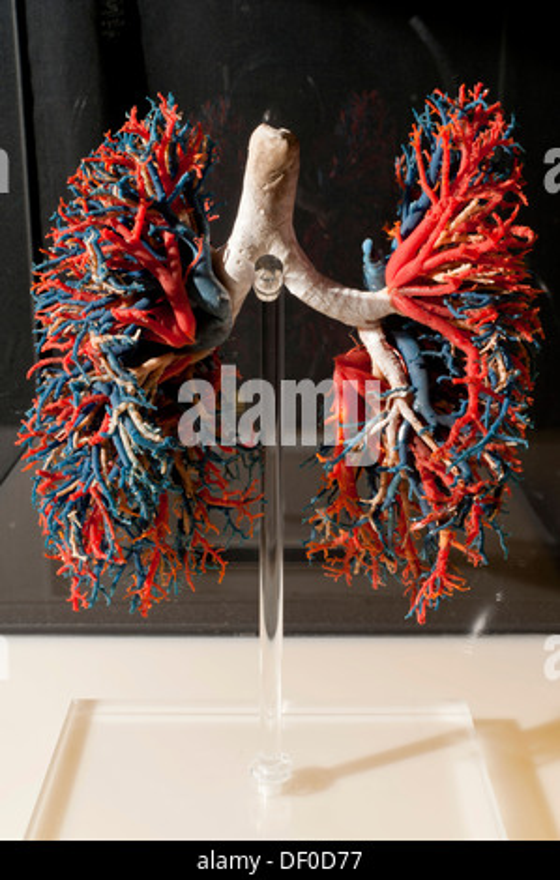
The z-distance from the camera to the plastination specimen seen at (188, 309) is 0.773 m.
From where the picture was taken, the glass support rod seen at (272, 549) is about 0.839 m away.
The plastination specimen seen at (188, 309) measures 0.245 m across.
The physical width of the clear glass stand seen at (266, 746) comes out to 0.221 m.
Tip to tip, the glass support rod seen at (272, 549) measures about 0.266 m.
